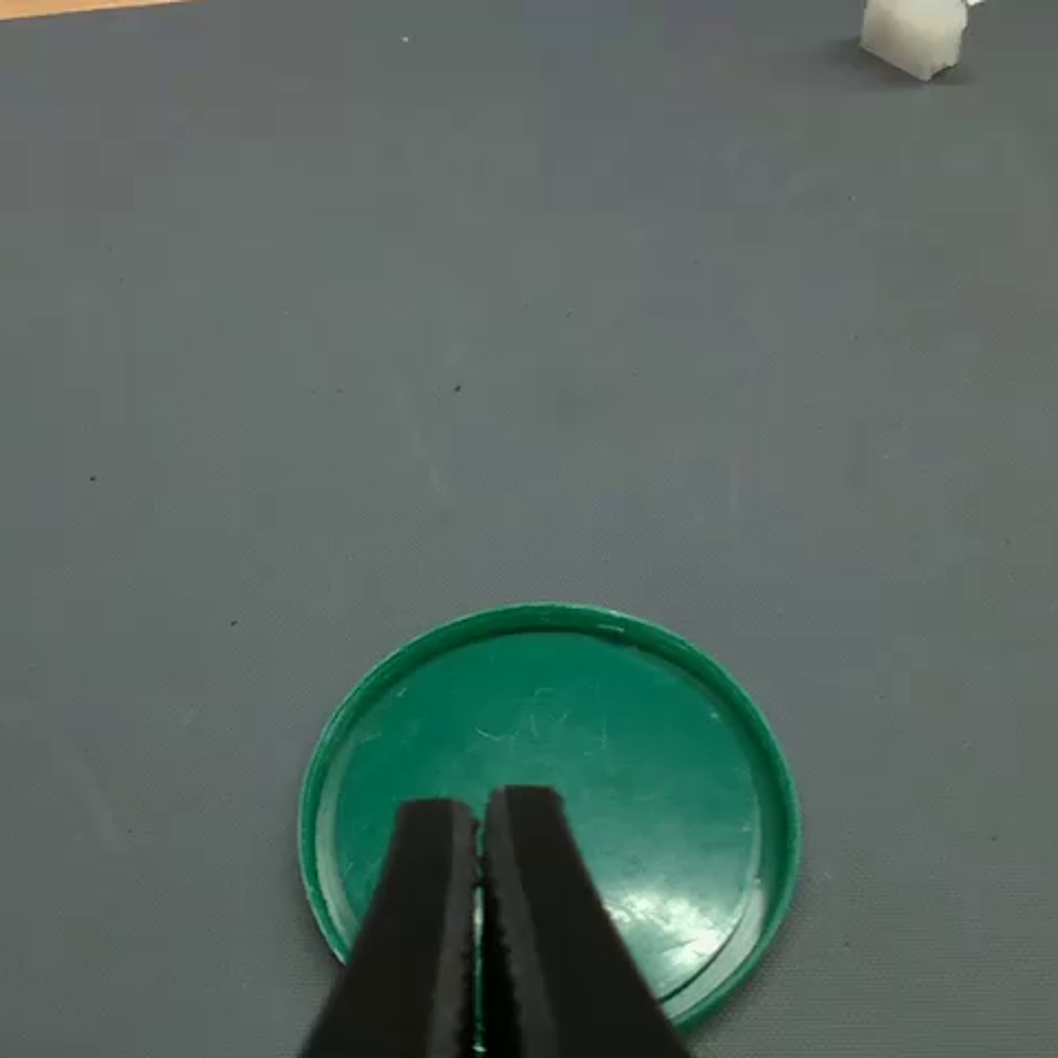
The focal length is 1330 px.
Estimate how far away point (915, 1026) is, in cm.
21.2
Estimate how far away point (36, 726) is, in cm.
27.1
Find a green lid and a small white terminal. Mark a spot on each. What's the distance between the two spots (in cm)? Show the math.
Green lid: at (594, 739), depth ≈ 24.7 cm
Small white terminal: at (918, 34), depth ≈ 35.8 cm
Difference in the image plane ≈ 19.7 cm
Depth difference = 35.8 − 24.7 = 11.1 cm
Distance = √(difference in the image plane² + depth difference²) = √(19.7² + 11.1²) = 22.6 cm
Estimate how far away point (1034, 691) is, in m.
0.24
